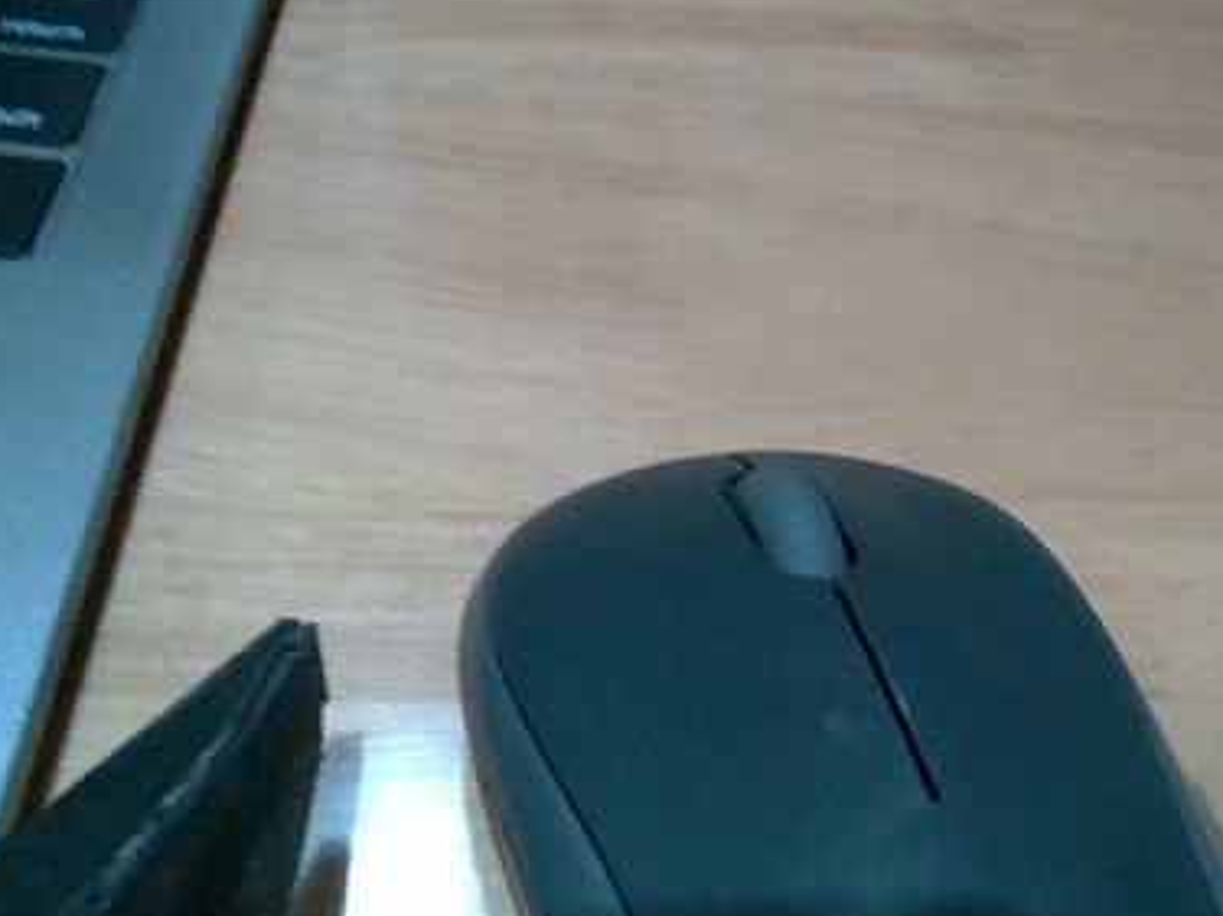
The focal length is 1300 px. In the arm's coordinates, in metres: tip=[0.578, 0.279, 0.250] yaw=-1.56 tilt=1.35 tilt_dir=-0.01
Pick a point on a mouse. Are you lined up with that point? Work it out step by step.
Mouse: at (878, 871)
Going straight down, the gripper lands at: (810, 685)
Error right in the picture ≈ 0.005 m
Error up in the picture ≈ -0.015 m
Picture right, in the arm's axes = (cos(yaw), sin(yaw)) = (cos(-1.56), sin(-1.56)) = (0.011, -1.000)
Picture up, in the arm's axes = (-sin(yaw), cos(yaw)) = (1.000, 0.011)
Move = error right · picture right + error up · picture up = 0.005 · (0.011, -1.000) + (-0.015) · (1.000, 0.011) = (-0.015, -0.005) m
New position = tip + move = (0.578, 0.279) + (-0.015, -0.005) = (0.563, 0.274) m
Length of the move = √((-0.015)² + (-0.005)²) = 0.016 m
Lined up (within 0.02 m)? 0.016 < 0.02, so yes
